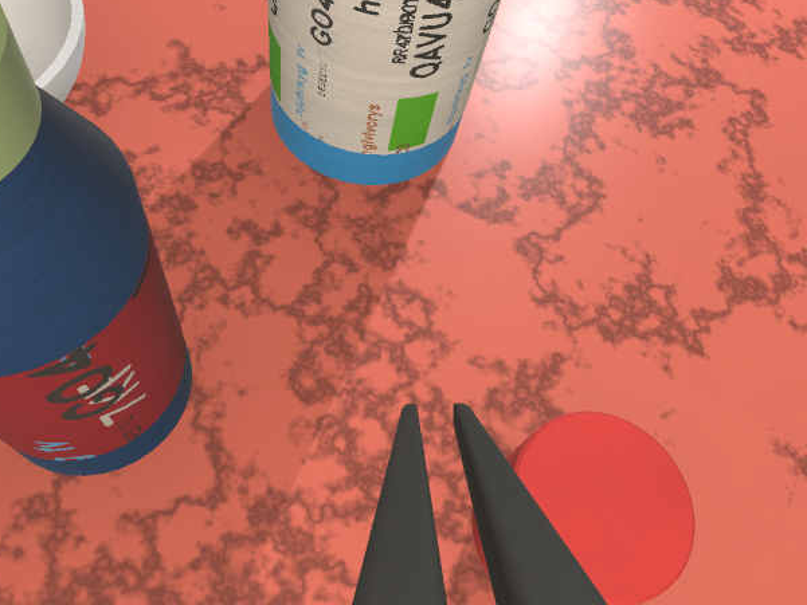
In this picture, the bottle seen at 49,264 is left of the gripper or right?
Left.
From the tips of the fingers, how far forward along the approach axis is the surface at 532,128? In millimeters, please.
134 mm.
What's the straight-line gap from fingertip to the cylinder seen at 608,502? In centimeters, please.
5.1 cm.
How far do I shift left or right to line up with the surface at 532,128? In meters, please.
Right 0.044 m.
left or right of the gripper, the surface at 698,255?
Right.
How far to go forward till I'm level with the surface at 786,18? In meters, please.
0.190 m.
